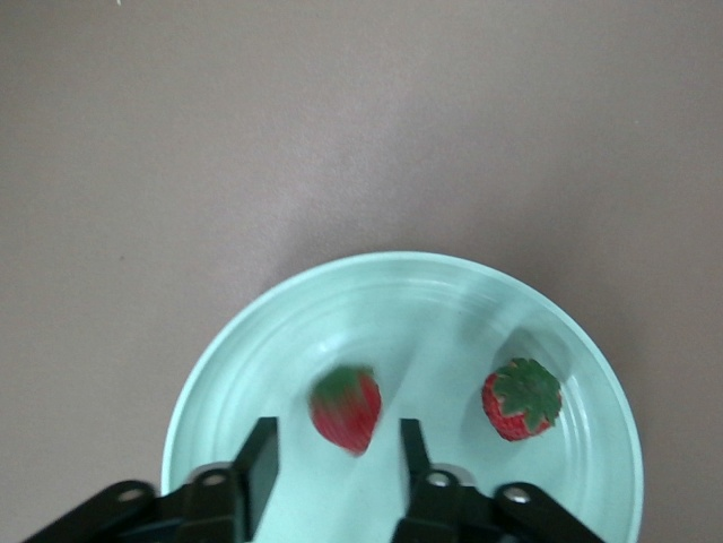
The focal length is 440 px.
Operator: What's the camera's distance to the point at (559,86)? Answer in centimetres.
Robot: about 19.6 cm
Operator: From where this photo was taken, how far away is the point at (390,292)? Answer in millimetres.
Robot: about 191 mm
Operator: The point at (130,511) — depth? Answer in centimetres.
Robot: about 10.1 cm
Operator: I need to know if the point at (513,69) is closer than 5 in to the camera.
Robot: no
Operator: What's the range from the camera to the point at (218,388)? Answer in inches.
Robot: about 7.4 in
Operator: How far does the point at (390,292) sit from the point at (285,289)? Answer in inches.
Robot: about 1.8 in
